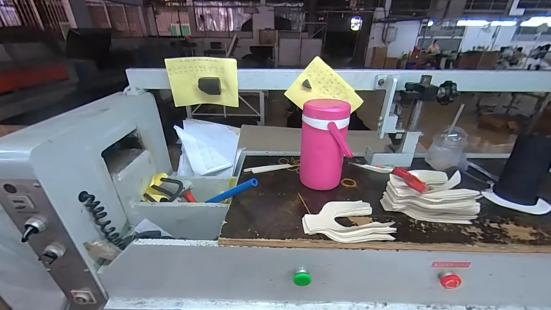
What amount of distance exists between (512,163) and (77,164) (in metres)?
1.057

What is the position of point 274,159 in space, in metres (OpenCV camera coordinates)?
(-0.003, 0.016, 0.837)

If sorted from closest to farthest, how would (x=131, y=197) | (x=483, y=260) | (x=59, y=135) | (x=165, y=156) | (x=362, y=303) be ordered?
(x=59, y=135) → (x=483, y=260) → (x=362, y=303) → (x=131, y=197) → (x=165, y=156)

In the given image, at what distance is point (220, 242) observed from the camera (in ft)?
1.616

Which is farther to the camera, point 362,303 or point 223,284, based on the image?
point 223,284

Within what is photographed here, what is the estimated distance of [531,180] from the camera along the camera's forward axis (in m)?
0.591

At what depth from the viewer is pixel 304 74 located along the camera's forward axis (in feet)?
2.364

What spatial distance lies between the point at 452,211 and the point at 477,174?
1.015 feet

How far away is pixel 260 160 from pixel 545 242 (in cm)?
72.1

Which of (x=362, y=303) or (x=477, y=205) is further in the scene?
(x=362, y=303)

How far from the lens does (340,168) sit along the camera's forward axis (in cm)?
64.4

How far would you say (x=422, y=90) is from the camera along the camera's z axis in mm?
657

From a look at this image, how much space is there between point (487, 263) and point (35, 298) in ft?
4.908

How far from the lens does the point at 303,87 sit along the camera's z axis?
2.428 feet

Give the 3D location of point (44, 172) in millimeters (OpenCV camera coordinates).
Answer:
(-431, 32, 434)

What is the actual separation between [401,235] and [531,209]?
377mm

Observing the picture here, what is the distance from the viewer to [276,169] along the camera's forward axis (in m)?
0.762

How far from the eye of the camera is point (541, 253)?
0.484 m

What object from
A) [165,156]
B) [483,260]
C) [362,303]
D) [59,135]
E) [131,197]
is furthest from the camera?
[165,156]

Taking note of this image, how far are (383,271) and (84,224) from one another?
28.67 inches

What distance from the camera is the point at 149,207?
66.2 centimetres

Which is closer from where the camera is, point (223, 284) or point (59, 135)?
point (59, 135)

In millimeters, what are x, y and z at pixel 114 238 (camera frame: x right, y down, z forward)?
(-404, 208, 583)
